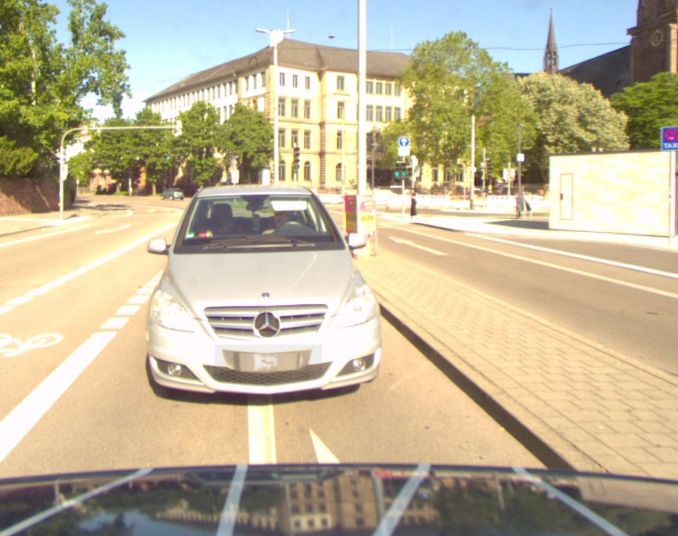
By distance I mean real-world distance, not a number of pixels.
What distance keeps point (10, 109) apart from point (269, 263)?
29444 mm

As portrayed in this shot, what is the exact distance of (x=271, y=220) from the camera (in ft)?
17.0

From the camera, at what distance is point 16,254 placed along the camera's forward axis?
13.7 meters

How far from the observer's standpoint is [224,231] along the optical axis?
569cm

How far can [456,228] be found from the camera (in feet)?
74.0

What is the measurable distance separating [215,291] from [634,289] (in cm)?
869

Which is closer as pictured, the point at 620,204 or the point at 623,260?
the point at 623,260

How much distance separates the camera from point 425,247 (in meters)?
15.9

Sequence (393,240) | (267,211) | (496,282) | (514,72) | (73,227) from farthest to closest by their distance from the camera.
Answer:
(514,72) → (73,227) → (393,240) → (496,282) → (267,211)

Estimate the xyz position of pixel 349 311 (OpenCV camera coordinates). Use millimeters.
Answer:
(32, 300, 4030)

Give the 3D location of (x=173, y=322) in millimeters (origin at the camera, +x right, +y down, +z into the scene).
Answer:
(-1166, 378, 3660)

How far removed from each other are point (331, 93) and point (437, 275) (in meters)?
72.1

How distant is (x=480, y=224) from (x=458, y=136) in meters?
41.2

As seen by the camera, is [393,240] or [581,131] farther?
[581,131]

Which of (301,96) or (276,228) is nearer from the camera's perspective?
(276,228)

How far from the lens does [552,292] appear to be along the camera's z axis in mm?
9456

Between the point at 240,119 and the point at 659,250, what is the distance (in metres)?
56.5

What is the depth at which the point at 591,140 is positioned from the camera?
67.0 meters

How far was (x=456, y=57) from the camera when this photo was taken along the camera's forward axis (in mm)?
63957

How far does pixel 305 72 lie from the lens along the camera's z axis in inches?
3019

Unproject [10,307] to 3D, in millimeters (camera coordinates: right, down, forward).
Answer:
(-4972, 627, 7524)

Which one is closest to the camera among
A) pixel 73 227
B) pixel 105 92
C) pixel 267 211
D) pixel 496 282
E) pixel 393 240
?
pixel 267 211

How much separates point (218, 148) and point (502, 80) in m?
34.8
